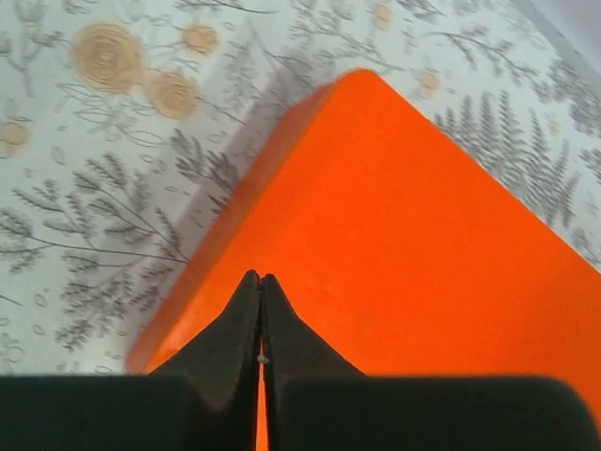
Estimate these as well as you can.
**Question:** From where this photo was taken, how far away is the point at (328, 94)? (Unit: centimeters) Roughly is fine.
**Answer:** Around 25 centimeters.

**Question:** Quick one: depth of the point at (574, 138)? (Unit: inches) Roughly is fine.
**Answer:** Somewhere near 17 inches.

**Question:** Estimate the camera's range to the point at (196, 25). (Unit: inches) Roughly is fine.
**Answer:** It's 12 inches away.

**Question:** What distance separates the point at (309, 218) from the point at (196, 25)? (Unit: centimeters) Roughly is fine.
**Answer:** I'd say 14 centimeters.

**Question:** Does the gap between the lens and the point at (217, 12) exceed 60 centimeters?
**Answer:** nope

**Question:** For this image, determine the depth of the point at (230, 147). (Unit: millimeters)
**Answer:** I'd estimate 303 millimeters.

